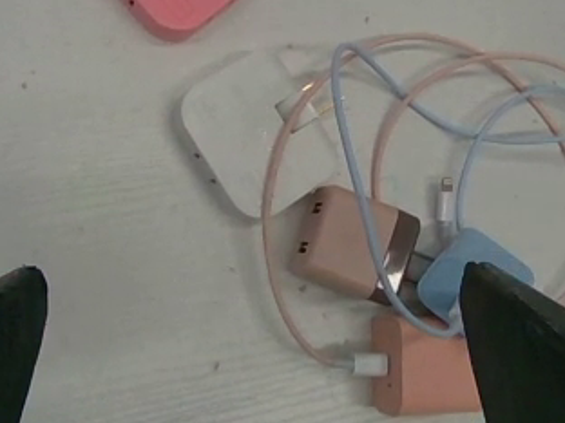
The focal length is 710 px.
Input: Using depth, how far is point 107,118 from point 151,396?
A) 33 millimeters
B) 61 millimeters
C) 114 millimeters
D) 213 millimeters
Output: C) 114 millimeters
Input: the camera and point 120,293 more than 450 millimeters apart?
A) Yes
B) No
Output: B) No
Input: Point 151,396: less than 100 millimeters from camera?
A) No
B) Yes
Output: A) No
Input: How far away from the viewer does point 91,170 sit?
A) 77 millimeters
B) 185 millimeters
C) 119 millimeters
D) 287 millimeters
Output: D) 287 millimeters
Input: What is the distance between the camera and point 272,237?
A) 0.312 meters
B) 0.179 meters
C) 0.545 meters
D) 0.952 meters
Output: A) 0.312 meters
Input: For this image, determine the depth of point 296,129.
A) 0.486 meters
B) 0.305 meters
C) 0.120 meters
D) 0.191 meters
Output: B) 0.305 meters
